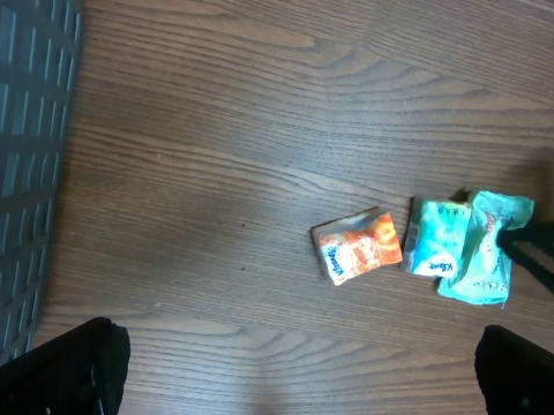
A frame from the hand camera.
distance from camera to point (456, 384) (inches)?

15.8

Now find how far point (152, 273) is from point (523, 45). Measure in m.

0.430

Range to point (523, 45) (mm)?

363

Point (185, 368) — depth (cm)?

37.2

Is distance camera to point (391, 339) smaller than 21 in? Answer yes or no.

yes

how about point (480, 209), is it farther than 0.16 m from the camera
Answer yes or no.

yes

